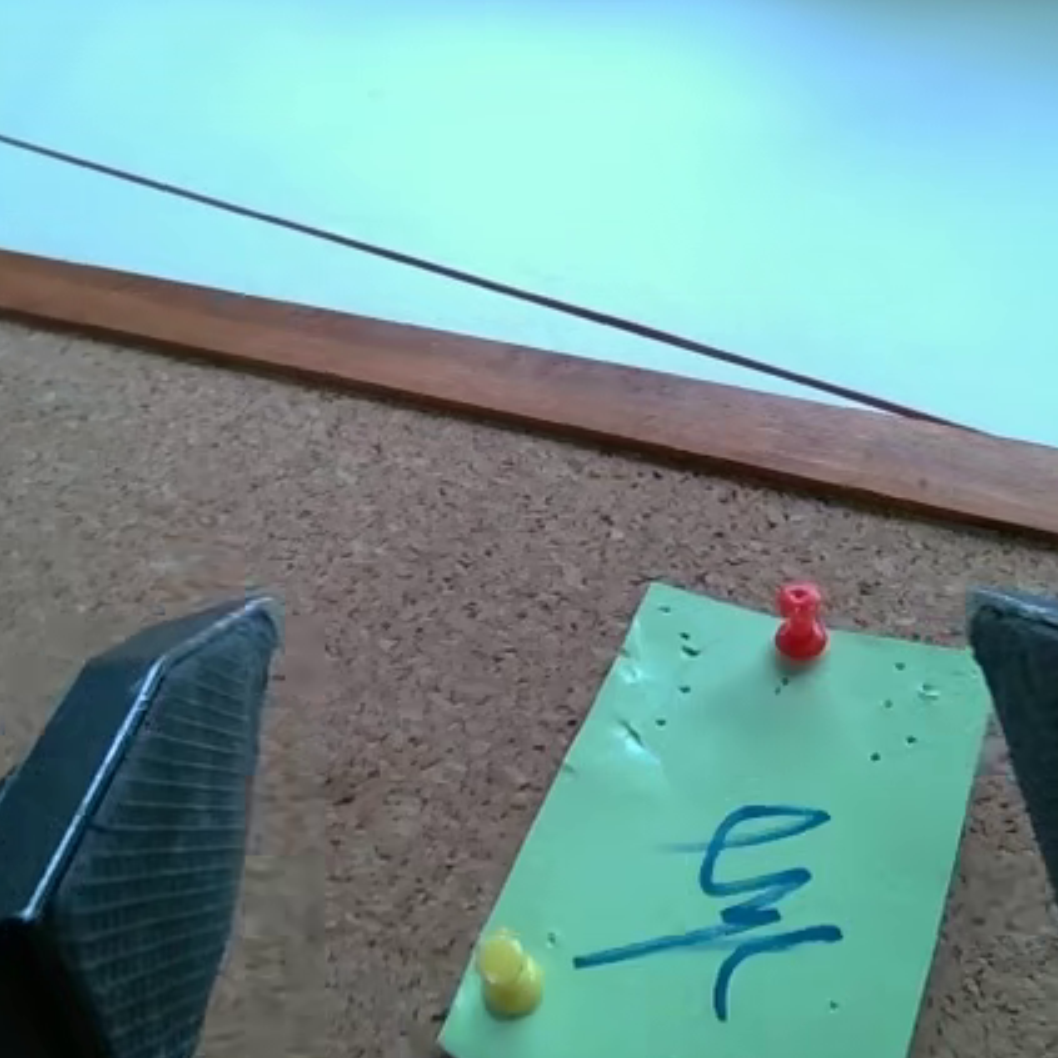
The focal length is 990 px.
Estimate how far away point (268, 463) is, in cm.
18.9
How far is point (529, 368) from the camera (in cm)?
19.1
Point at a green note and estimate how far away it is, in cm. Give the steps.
Location: (726, 1011)
Endpoints: (527, 839), (934, 942)
Size in the image = sqrt((934 - 527)**2 + (942 - 839)**2) = 420 px
Physical size ~ 5.5 cm
Depth = focal length * physical size / size in the image = 990 * 5.5 / 420 = 13.0 cm
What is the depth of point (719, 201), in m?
0.220
